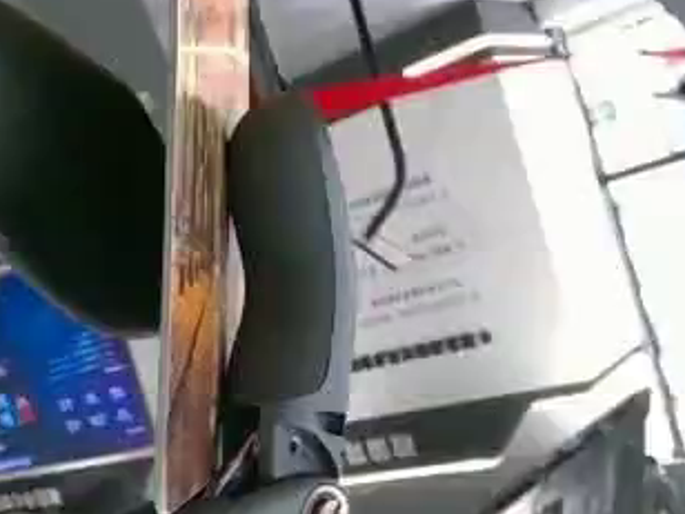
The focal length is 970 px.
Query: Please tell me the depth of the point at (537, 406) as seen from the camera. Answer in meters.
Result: 5.40
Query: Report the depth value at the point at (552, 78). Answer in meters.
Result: 5.80
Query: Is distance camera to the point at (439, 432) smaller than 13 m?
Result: Yep
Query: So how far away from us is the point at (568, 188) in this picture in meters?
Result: 5.60
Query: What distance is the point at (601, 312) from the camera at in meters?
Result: 5.54
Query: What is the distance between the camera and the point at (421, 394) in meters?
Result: 5.75
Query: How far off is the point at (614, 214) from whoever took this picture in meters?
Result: 5.89
